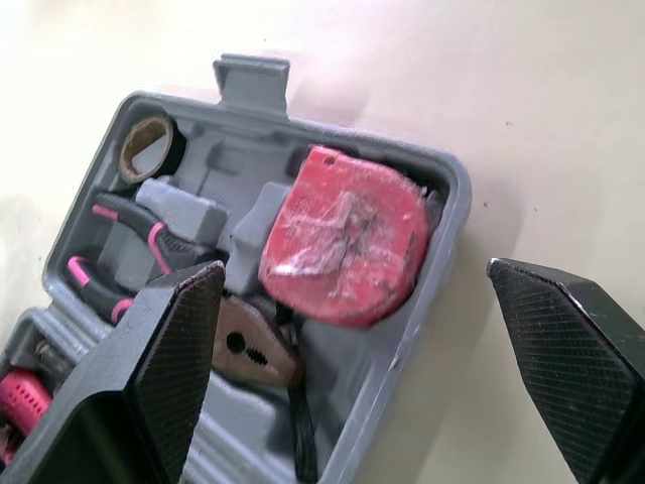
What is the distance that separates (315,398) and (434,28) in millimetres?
145

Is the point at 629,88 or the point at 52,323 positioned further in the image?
the point at 52,323

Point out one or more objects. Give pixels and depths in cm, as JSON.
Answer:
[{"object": "red tape measure", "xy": [343, 247], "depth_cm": 12.7}]

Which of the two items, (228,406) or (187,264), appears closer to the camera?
(228,406)

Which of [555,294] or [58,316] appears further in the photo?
[58,316]

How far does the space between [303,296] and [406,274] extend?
35mm

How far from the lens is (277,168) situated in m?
0.166

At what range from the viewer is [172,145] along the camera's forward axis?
0.659ft

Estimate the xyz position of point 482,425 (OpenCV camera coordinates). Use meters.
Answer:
(0.044, 0.050, 0.108)

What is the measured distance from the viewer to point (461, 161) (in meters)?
0.132

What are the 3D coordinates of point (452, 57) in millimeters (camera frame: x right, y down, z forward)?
(47, -69, 145)

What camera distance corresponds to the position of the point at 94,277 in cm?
20.2

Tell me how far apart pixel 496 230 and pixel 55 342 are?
0.687ft

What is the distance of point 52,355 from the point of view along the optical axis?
0.674 ft

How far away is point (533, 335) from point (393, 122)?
0.096 meters

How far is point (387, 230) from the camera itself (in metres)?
0.120

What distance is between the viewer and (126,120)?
0.729 ft

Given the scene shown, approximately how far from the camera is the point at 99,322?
0.193 metres
